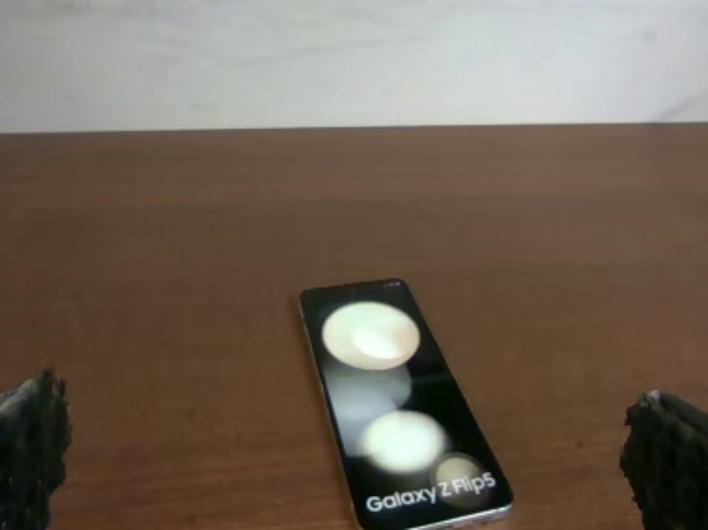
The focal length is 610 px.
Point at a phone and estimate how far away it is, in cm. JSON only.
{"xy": [426, 484], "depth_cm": 27.3}
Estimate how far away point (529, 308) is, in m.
0.384
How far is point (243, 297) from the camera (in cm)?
38.2
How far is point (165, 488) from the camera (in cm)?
26.7
